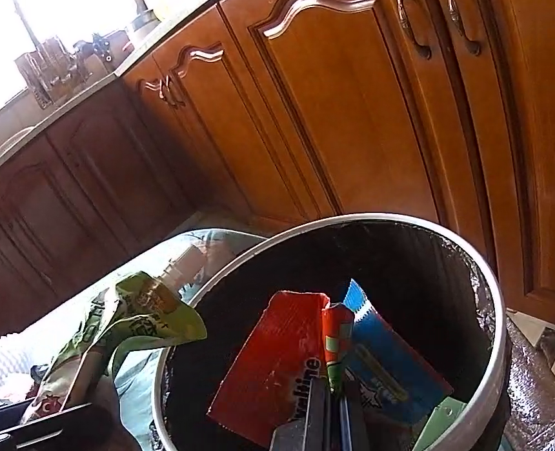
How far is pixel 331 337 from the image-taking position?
113mm

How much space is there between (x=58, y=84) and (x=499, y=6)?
6.061 feet

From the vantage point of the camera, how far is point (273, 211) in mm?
1175

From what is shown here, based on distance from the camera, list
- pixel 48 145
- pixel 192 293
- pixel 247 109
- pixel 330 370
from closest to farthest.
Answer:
pixel 330 370, pixel 192 293, pixel 247 109, pixel 48 145

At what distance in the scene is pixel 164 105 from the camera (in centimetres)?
127.3

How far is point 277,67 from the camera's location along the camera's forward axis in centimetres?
73.1

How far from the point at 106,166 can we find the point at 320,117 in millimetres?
1089

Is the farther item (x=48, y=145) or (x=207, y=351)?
(x=48, y=145)

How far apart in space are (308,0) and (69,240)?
1349mm

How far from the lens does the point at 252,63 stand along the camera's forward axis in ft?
2.533

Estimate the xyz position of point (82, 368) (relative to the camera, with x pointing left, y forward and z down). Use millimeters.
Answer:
(83, 144, 56)

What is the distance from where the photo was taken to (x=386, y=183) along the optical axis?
2.368 ft

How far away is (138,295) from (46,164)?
4.928ft

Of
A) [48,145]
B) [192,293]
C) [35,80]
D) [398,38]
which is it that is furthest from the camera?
[35,80]

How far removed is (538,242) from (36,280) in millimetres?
1693

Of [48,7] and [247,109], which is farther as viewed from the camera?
[48,7]

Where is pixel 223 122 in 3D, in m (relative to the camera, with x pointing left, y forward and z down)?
(0.148, 1.049, -0.279)

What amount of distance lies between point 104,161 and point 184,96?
22.80 inches

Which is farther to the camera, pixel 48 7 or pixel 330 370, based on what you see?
pixel 48 7

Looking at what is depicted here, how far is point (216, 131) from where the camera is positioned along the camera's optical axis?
1.114m

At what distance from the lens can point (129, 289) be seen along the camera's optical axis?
0.182m

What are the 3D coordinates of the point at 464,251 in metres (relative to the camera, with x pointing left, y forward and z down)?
(-0.102, 0.201, 0.012)

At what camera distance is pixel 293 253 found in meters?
0.286
